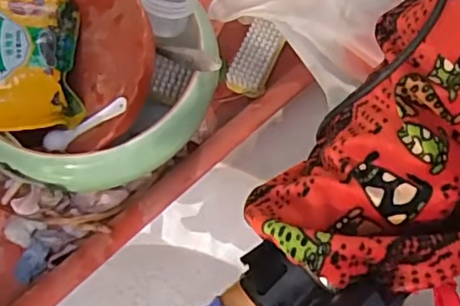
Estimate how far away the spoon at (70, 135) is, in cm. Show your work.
Edges: (43, 148), (127, 106)
True span across the view ≈ 7.0 cm
Span in the image = √((127 - 43)² + (148 - 106)²) = 94 px
Focal length ≈ 570 px
Distance = focal length · true span / span in the image = 570 · 7.0 / 94 = 42.4 cm
